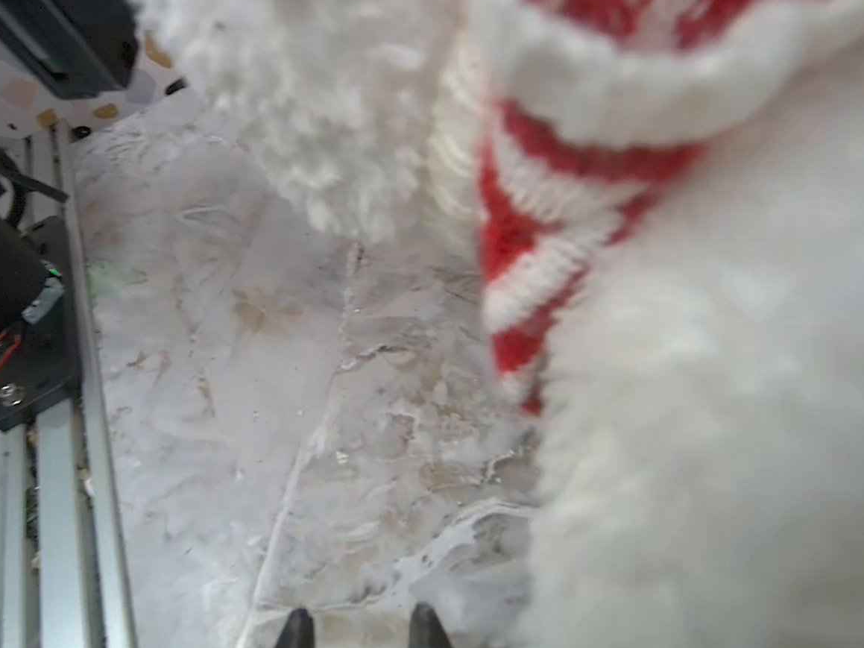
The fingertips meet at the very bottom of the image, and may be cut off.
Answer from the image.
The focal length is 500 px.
Input: Would you say the red-and-white striped knitted garment at x=549, y=230 is less than 20 centimetres from the gripper's fingertips?
Output: Yes
